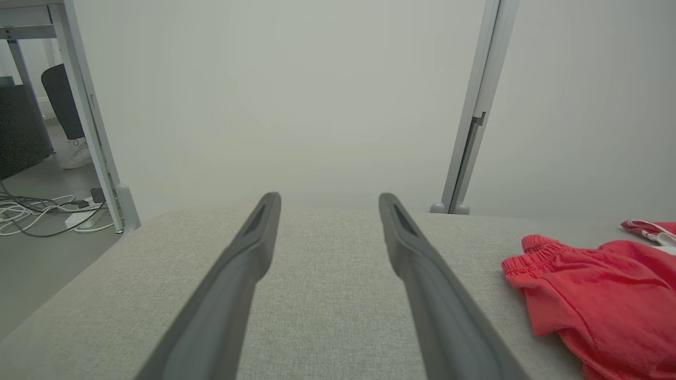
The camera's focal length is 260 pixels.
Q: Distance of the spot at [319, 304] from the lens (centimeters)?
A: 26.5 cm
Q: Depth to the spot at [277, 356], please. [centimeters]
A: 21.7 cm
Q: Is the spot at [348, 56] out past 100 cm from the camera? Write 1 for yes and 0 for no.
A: 0
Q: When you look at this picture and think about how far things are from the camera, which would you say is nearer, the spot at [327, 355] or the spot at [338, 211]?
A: the spot at [327, 355]
